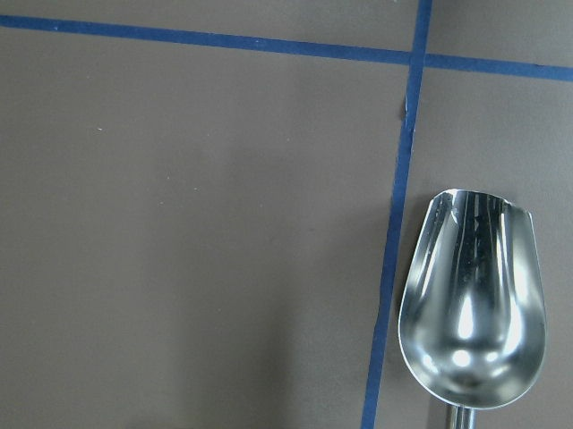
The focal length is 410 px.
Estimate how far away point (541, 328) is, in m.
0.29
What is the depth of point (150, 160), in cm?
32.9
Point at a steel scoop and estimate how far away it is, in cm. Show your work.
Location: (472, 299)
Edges: (400, 308), (544, 308)
Span in pixels = 544 - 400 = 144 px
Real span ≈ 9.9 cm
Distance from the camera = focal length × real span / span in pixels = 410 × 9.9 / 144 = 28.2 cm
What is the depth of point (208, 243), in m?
0.33
